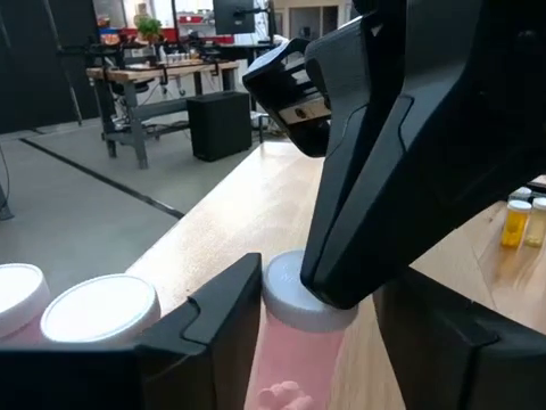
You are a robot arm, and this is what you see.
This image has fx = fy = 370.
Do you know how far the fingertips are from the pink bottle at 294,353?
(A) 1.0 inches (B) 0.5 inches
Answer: (A) 1.0 inches
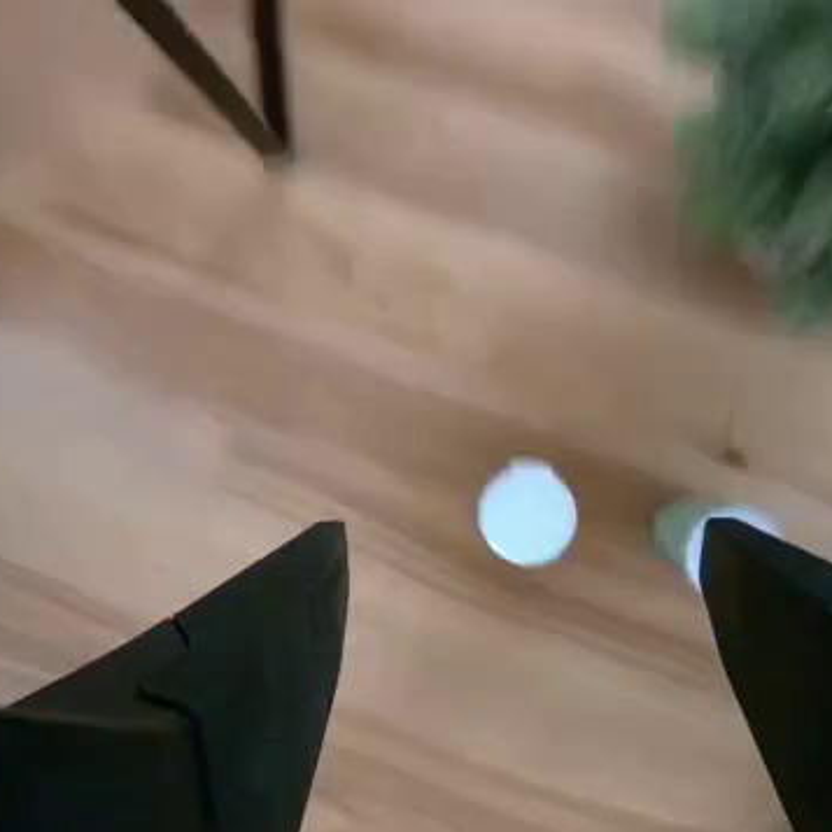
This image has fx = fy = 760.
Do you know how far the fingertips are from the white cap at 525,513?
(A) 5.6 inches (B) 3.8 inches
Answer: (B) 3.8 inches
